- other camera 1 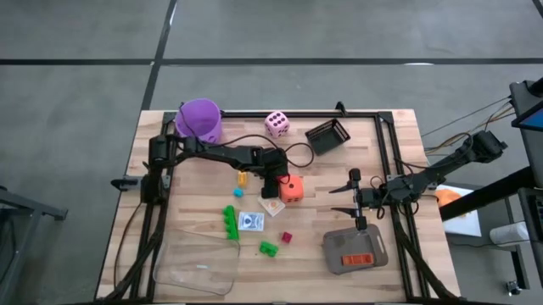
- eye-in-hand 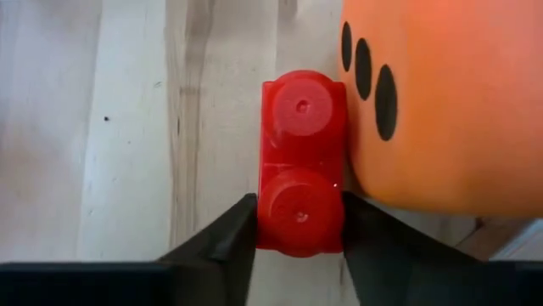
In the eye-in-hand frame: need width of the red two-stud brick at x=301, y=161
Roughly 0.028 m
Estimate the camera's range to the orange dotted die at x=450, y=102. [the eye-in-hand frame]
Roughly 0.046 m
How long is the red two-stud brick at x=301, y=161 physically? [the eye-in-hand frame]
Roughly 0.058 m
